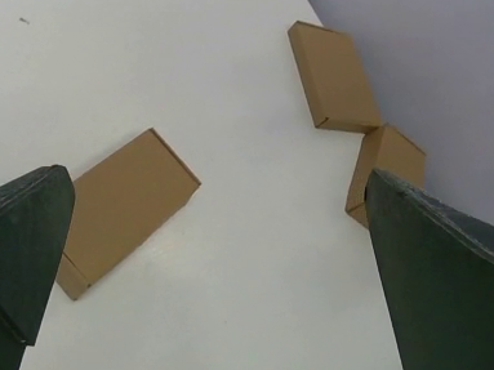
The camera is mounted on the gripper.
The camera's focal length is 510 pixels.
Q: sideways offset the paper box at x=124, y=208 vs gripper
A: 111 mm left
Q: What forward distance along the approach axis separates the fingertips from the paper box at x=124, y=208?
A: 178 mm
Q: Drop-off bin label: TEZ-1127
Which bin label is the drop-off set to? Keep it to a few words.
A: TEZ-1127
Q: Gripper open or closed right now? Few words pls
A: It's open
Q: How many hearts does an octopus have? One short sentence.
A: An octopus has three hearts.
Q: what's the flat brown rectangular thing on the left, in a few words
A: a closed box
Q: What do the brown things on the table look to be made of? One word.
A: Cardboard
